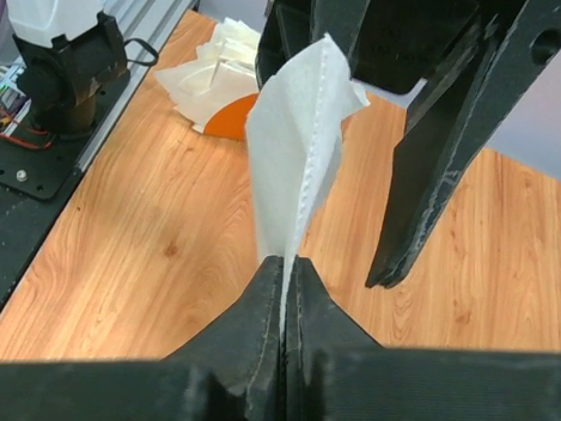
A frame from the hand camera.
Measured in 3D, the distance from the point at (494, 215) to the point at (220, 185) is 38.5 cm.
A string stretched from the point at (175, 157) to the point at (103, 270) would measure 15.8 cm.
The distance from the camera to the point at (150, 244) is 53.6 cm.
